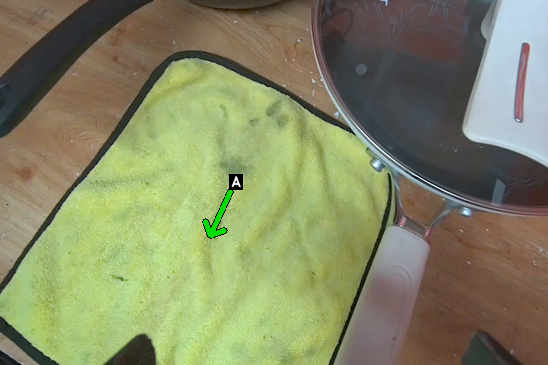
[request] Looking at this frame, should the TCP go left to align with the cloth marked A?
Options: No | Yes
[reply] Yes
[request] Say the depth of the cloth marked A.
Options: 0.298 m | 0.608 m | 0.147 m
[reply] 0.298 m
